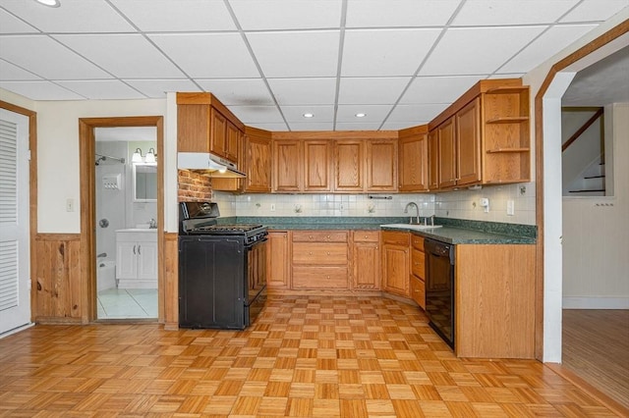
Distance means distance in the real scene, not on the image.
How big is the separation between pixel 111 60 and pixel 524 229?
132 inches

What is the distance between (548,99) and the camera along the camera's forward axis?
2430 millimetres

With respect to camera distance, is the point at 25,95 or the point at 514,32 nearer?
the point at 514,32

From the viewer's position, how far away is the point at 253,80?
2.74 meters

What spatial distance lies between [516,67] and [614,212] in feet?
7.65

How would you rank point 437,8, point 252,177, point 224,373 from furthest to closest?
point 252,177
point 224,373
point 437,8

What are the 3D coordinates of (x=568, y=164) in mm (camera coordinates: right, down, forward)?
(3230, -568, 4207)

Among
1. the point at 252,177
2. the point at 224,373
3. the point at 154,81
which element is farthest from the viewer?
the point at 252,177

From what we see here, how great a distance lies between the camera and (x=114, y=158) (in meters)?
5.17

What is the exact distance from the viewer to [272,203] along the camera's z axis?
4895mm

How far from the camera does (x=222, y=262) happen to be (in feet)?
10.0

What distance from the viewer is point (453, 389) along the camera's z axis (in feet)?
6.75

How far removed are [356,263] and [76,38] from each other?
11.2 ft

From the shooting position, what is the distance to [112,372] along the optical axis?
2.28 metres

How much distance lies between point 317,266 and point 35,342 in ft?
9.20

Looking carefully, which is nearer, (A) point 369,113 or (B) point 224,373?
(B) point 224,373

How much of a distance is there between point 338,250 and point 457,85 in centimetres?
228

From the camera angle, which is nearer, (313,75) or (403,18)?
(403,18)

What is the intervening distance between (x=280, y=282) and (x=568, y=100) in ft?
12.3

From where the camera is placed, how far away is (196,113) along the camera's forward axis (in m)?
3.06

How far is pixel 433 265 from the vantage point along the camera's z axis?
300 centimetres

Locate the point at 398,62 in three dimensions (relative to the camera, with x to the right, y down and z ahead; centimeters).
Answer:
(61, -106, 240)

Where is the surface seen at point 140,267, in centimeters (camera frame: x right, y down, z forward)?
(-240, 81, 456)
